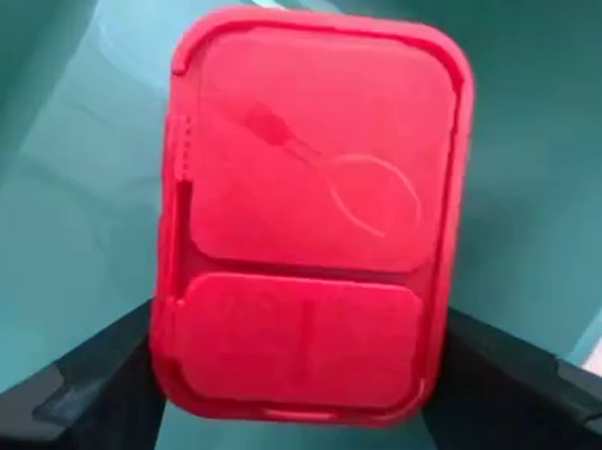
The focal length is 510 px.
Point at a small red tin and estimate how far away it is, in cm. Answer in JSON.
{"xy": [311, 219], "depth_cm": 7.9}
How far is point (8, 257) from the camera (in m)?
0.17
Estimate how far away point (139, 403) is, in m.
0.08
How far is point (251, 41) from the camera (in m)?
0.08
